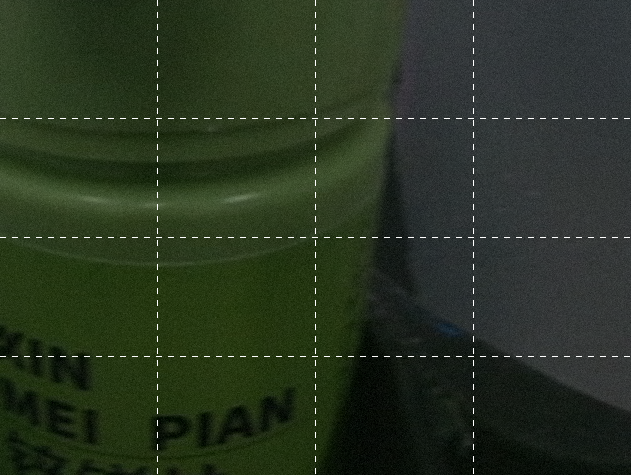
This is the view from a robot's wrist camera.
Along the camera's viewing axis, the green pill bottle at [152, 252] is 7.6 centimeters out.
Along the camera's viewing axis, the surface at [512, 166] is 44.9 centimeters out.
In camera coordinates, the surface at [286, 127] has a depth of 7.6 centimeters.
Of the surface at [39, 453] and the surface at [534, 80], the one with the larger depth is the surface at [534, 80].
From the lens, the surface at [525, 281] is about 41.7 centimeters away.
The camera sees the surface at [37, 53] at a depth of 6.8 centimeters.
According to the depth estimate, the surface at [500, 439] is 7.0 centimeters from the camera.
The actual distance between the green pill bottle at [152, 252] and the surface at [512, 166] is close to 39.0 centimeters.
